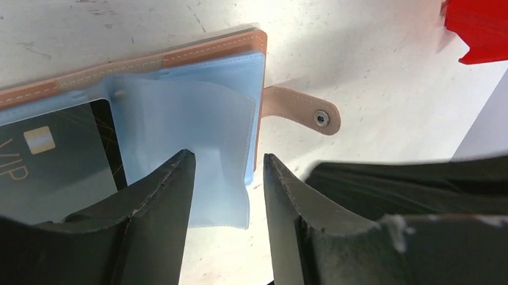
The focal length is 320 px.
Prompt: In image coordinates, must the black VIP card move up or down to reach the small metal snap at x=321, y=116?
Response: Up

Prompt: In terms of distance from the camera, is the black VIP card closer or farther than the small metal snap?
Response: Closer

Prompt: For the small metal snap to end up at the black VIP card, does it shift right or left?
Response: Left

